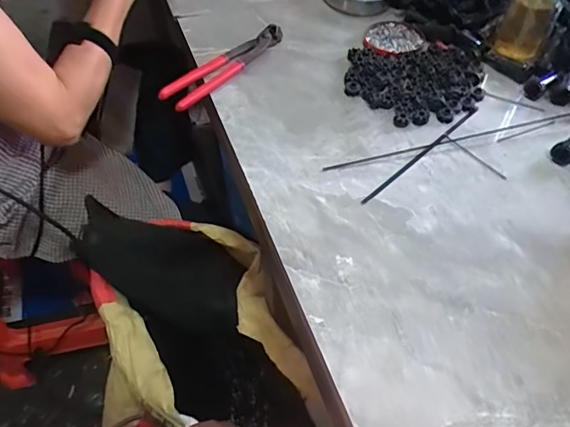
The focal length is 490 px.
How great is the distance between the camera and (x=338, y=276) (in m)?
0.43

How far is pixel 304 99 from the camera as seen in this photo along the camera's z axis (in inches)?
23.26

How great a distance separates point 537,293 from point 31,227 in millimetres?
685

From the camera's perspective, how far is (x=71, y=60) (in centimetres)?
64.2

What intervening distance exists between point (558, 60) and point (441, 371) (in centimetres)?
46.0

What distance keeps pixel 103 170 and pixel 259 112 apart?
13.31 inches

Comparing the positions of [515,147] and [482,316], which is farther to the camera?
[515,147]

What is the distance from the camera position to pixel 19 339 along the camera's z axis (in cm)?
102.8

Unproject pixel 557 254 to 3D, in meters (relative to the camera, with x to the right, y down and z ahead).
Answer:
(0.250, 0.038, 0.447)

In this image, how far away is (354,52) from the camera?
64.4 cm

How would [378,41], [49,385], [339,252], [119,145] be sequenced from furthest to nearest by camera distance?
[49,385] → [119,145] → [378,41] → [339,252]

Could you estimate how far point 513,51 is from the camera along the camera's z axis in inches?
25.55

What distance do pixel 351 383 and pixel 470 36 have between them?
1.707 feet

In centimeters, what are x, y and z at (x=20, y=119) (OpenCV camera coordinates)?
(-32.6, -11.7, 60.2)

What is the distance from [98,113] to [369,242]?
0.62 meters

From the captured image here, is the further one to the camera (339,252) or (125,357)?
(125,357)

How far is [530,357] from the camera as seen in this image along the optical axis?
1.256 feet

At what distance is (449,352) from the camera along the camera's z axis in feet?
1.26

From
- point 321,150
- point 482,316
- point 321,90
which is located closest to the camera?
point 482,316

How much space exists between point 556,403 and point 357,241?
0.20m

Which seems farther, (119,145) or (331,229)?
(119,145)

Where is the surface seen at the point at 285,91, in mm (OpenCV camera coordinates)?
(1, -151, 603)

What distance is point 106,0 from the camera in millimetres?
700
